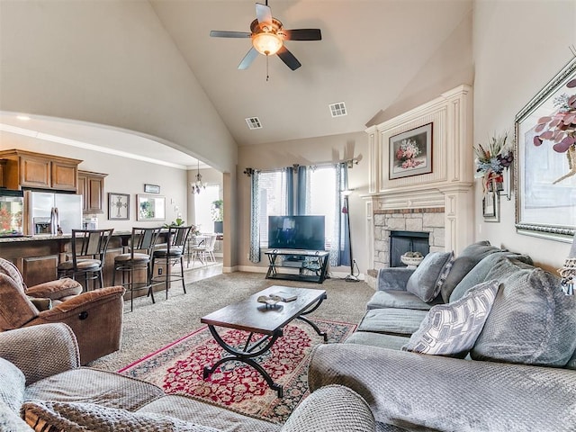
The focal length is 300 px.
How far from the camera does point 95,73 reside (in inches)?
149

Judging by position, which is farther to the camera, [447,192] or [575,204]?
[447,192]

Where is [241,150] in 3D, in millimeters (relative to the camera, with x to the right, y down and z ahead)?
(-1090, -1535, 6977)

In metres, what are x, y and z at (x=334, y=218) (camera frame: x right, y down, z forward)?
(0.95, 0.05, 6.05)

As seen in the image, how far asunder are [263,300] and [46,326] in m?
1.53

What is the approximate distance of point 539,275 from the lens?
1.23m

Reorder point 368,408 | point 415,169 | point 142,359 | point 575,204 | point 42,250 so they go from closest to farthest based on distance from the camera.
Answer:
point 368,408 → point 575,204 → point 142,359 → point 42,250 → point 415,169

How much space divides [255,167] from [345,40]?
3224 mm

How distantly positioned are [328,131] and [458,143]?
8.87ft

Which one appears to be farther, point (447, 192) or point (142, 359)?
point (447, 192)

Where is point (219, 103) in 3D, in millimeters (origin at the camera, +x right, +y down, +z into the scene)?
(-1395, -2270, 6008)

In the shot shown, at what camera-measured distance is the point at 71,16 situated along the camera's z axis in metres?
3.54

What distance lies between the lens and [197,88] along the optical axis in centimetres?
561

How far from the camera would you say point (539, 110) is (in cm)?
189

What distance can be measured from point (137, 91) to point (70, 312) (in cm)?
327

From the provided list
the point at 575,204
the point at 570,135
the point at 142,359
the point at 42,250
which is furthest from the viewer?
the point at 42,250

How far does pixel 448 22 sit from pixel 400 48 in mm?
669

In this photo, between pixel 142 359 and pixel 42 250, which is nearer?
pixel 142 359

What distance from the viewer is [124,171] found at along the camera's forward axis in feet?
26.0

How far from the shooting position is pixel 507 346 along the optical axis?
116 centimetres

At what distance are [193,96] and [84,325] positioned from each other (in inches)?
171

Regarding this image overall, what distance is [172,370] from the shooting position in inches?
95.0

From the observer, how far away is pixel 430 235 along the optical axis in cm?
435
